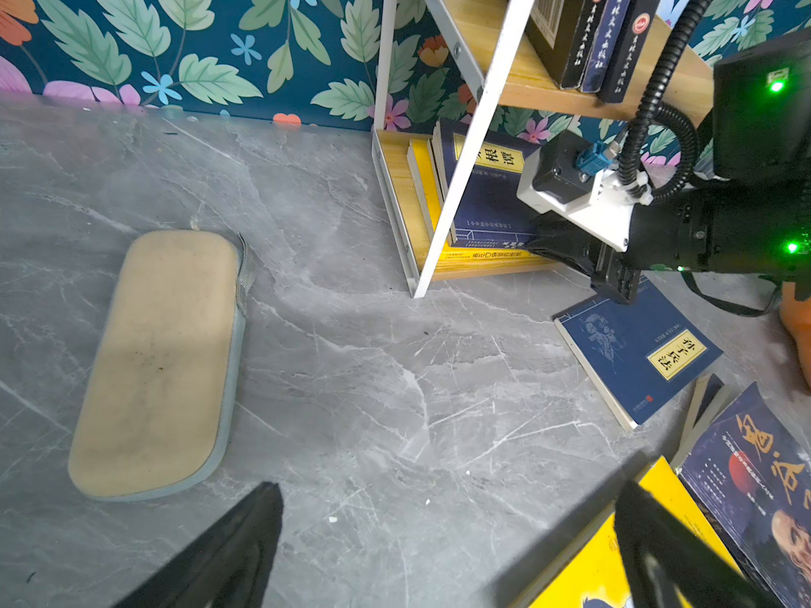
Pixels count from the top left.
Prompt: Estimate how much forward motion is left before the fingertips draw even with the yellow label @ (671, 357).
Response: 26.6 centimeters

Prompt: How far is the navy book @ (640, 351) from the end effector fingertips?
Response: 37.1 centimeters

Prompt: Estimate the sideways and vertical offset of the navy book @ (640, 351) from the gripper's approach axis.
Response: 22.5 centimeters to the right and 13.0 centimeters down

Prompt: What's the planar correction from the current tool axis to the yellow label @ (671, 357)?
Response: 26.4 centimeters to the right and 14.0 centimeters down

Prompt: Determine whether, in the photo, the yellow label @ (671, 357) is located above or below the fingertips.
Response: above

